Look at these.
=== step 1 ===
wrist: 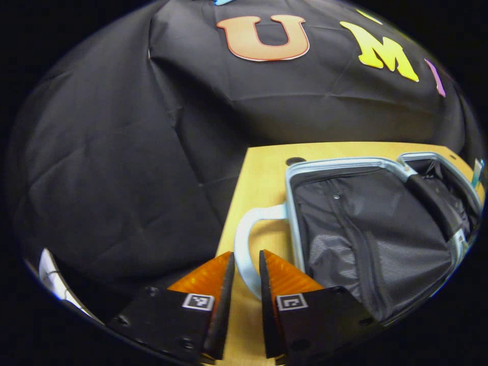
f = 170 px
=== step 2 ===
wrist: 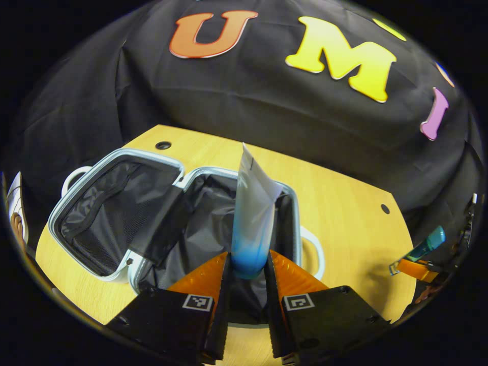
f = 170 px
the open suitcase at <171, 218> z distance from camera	8.8 in.
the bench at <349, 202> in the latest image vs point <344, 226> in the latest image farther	The bench at <349, 202> in the latest image.
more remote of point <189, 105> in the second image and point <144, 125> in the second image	Point <144, 125> in the second image.
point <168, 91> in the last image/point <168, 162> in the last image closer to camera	Point <168, 162> in the last image.
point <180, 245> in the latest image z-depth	9.0 in.
